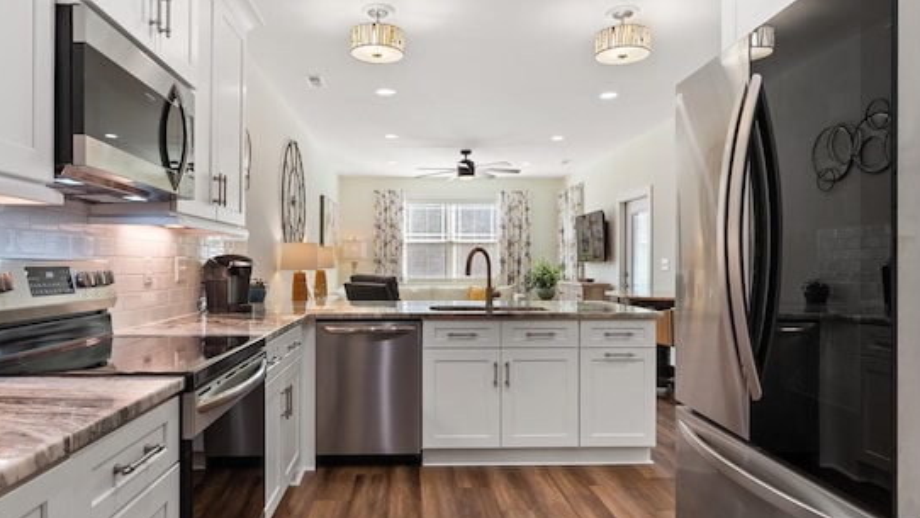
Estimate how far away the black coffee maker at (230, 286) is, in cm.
328.3
